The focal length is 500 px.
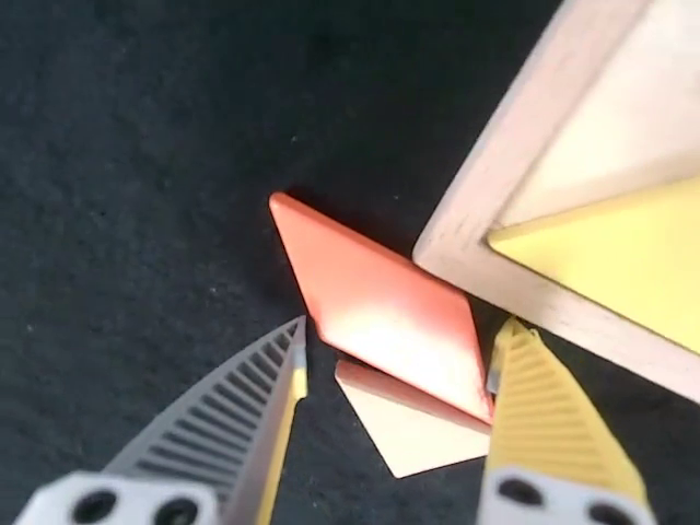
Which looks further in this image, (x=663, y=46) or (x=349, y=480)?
(x=349, y=480)

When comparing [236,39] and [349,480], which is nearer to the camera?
[236,39]

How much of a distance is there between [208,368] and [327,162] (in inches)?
2.55

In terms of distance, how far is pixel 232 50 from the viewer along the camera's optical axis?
0.332 ft

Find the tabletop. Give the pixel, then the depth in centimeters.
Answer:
(132, 164), 11.3 centimeters

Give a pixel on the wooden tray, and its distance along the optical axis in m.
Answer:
[509, 143], 0.096 m

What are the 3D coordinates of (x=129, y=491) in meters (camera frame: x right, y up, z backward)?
(-0.030, -0.034, -0.071)

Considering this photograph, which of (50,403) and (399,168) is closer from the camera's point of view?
(399,168)

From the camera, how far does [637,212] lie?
9.8cm

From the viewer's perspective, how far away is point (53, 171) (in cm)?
11.6

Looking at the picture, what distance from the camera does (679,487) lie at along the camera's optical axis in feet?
0.417

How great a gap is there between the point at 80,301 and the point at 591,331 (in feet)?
0.405

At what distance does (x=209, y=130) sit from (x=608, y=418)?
0.116 meters

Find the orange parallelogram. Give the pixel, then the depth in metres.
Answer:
(377, 307), 0.110 metres

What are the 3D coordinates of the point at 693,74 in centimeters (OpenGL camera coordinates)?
(6.6, 3.3, -9.1)

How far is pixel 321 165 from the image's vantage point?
108mm

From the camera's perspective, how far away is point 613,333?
10.9cm

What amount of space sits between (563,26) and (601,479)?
75mm

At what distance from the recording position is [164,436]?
8.5 centimetres

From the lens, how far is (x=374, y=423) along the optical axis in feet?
0.399
